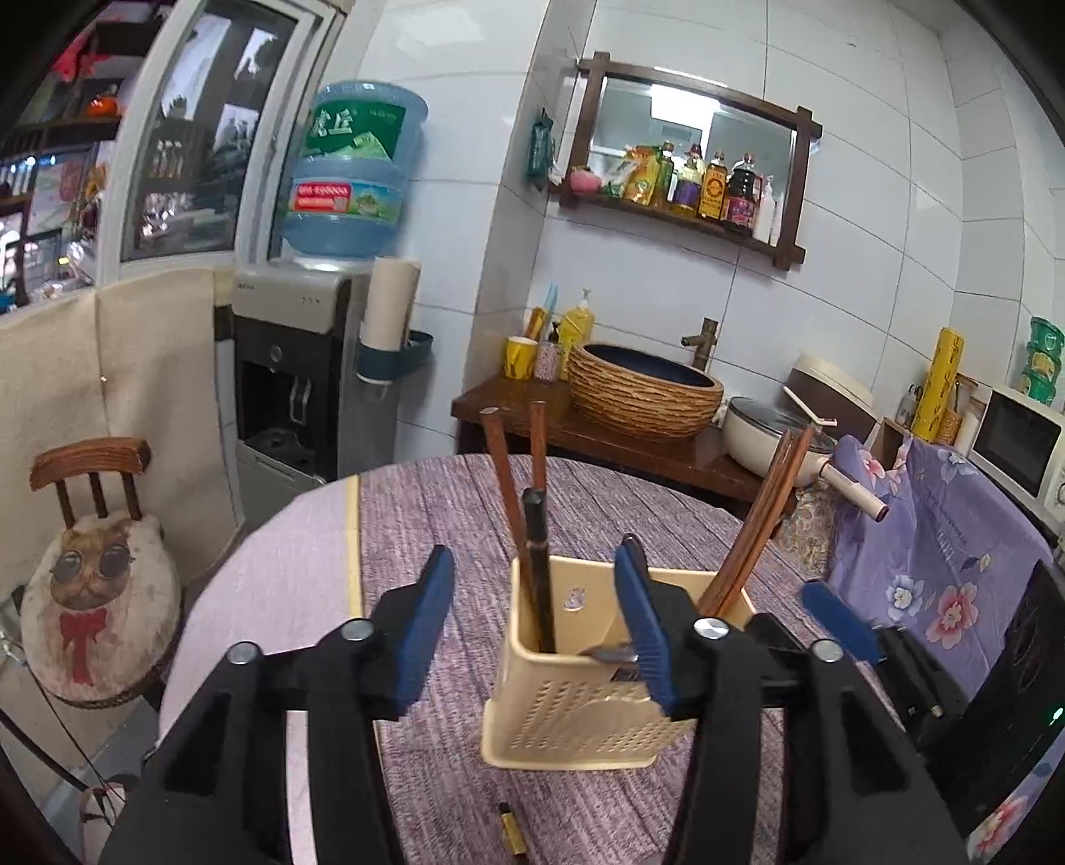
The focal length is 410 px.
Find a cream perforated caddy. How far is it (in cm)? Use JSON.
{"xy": [566, 706], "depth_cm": 17.4}
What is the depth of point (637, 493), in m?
0.628
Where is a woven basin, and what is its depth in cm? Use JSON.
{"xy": [643, 396], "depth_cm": 78.5}
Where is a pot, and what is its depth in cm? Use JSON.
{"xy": [766, 433], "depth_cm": 72.7}
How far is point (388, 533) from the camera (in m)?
0.417
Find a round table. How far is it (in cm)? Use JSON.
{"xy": [426, 506], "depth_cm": 48.1}
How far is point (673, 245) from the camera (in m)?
1.019
